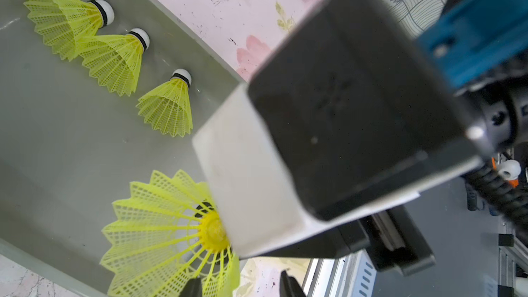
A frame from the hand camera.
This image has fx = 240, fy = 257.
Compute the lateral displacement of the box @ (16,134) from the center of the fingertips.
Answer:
227 mm to the left
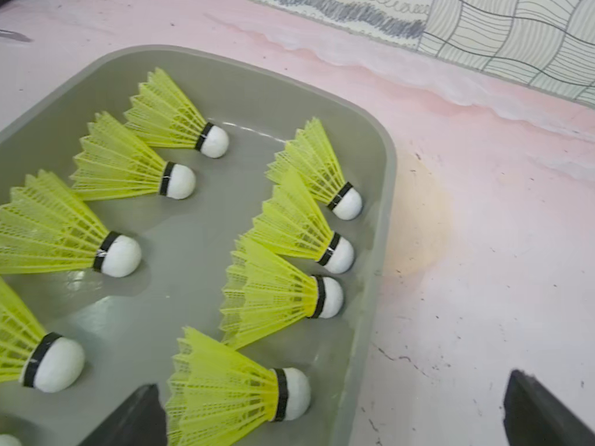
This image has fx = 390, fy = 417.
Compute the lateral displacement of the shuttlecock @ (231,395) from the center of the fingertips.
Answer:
52 mm to the left
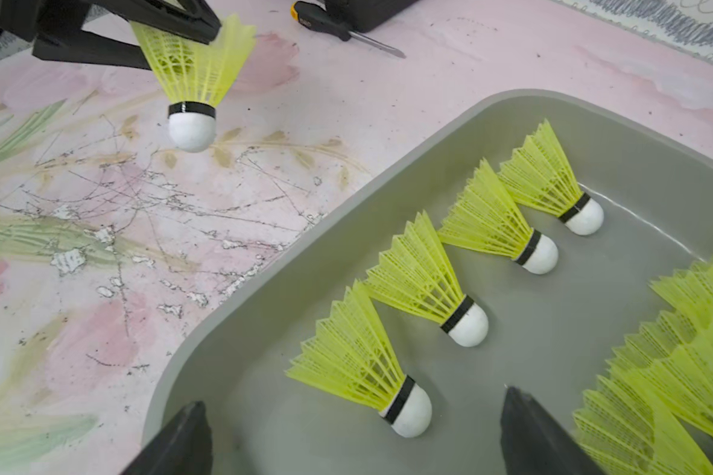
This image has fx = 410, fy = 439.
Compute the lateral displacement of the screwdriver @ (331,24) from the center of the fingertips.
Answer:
29 mm to the left
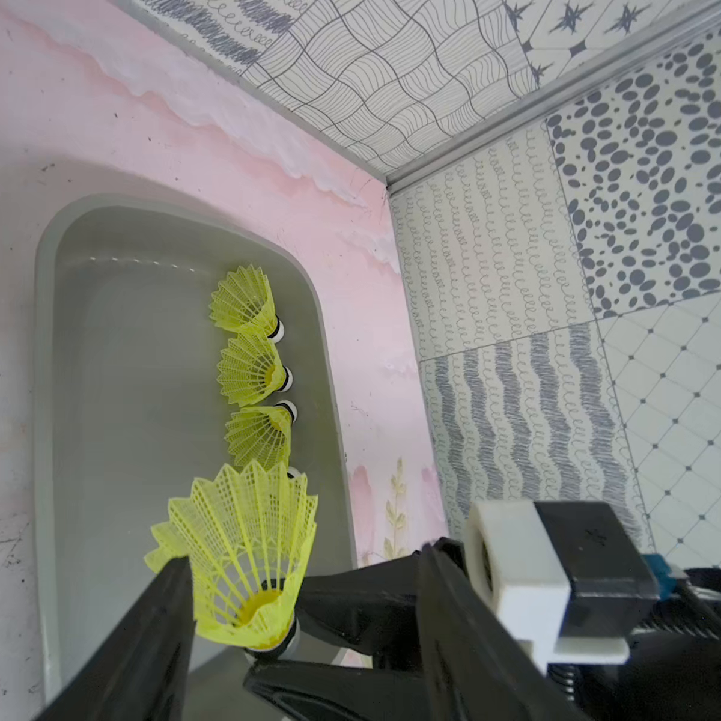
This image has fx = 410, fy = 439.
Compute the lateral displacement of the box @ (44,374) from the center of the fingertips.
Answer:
139 mm to the left
